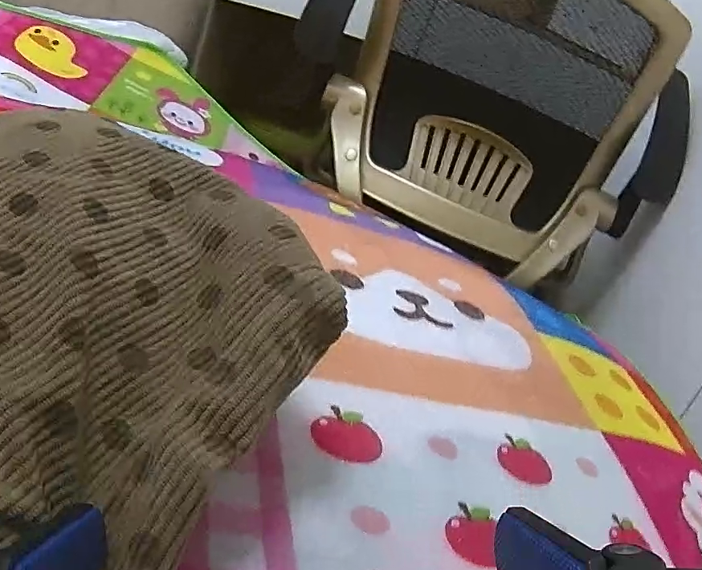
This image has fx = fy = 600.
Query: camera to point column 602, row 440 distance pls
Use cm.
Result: 31.0 centimetres.
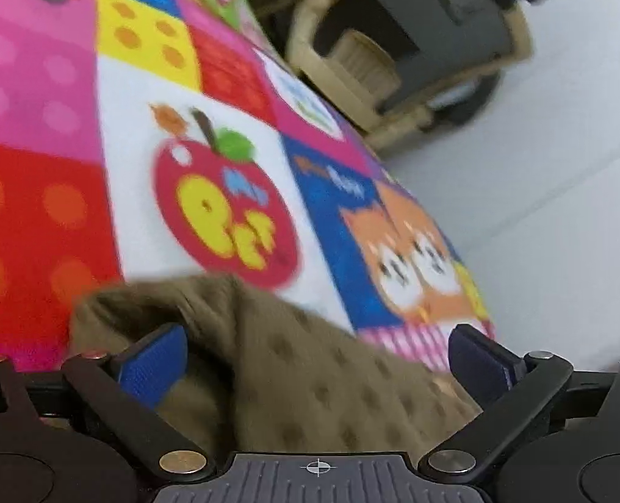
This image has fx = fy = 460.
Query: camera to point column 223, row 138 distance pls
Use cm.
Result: 31.6 centimetres.
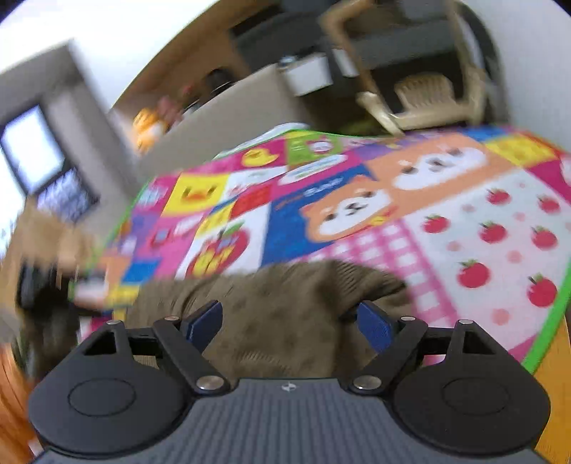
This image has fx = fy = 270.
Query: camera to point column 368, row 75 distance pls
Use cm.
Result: 78.5 centimetres.
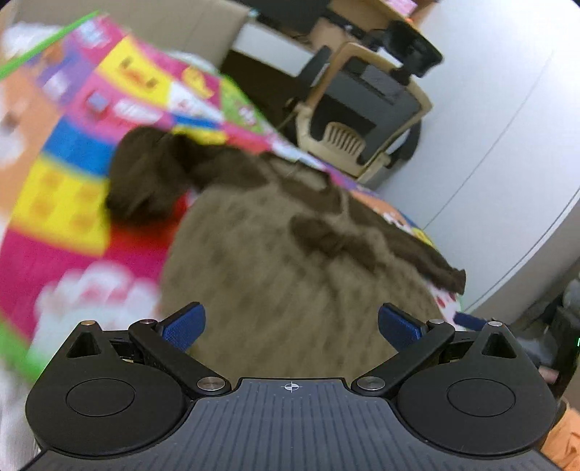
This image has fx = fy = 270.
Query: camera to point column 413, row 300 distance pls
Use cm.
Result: 35.6 centimetres.
